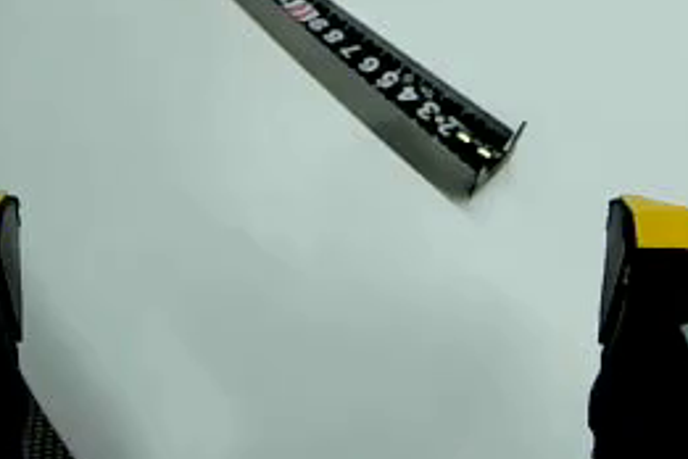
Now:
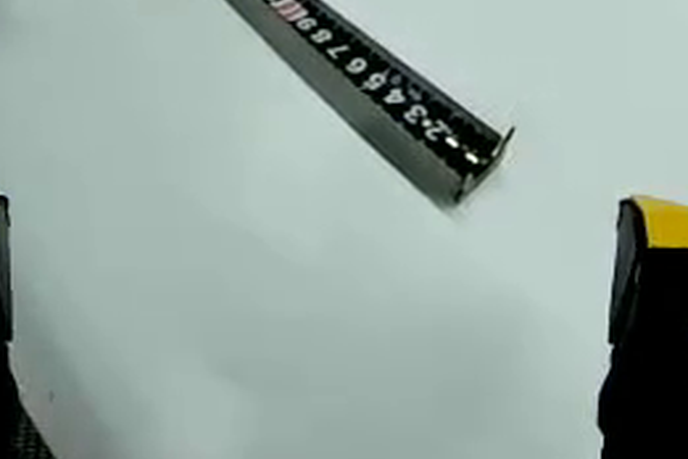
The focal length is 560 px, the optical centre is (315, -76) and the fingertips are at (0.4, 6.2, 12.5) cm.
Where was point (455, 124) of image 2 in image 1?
[467, 120]
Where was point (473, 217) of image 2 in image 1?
[484, 211]
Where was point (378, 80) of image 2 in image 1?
[391, 78]
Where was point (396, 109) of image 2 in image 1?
[410, 106]
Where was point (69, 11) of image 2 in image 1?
[83, 16]
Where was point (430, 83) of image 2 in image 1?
[442, 80]
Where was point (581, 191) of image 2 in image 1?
[581, 186]
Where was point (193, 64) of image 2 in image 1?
[207, 65]
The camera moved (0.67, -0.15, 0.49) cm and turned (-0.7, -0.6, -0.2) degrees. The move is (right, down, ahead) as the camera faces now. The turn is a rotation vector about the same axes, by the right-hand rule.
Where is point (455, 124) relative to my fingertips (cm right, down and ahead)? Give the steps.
In image 1: (467, 120)
Lens distortion: large, but it mostly cancels out here
Without the rotation = (467, 120) rotated by (0.7, 0.6, 0.2) degrees = (472, 113)
Shift in x = 472 - 455 = 17 px
Pixels from centre = 472 - 315 = 157 px
Depth = (focal length · move right - pixels from centre · move ahead) / shift = (560 · 0.67 - 157 · 0.49) / 17 = (375.2 - 76.93) / 17 = 298.27 / 17 = 17.5 cm
Right of the camera ≈ 4.7 cm
Down from the camera ≈ 6.7 cm
From the fingertips = (right, down, depth) - fingertips = (4.7, 6.7, 17.5) - (0.4, 6.2, 12.5) = (4.3, 0.5, 5.0) cm
If I closed now, would that point be between the fingertips? no
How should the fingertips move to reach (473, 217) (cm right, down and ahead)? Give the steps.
In image 1: (484, 211)
Lens distortion: too large to triangulate
Depth ≈ 15.5 cm
Right of the camera ≈ 5.0 cm
Down from the camera ≈ 9.3 cm
From the fingertips = (right, down, depth) - fingertips = (5.0, 9.3, 15.5) - (0.4, 6.2, 12.5) = (4.6, 3.1, 3.0) cm
If I closed now, would that point be between the fingertips? no
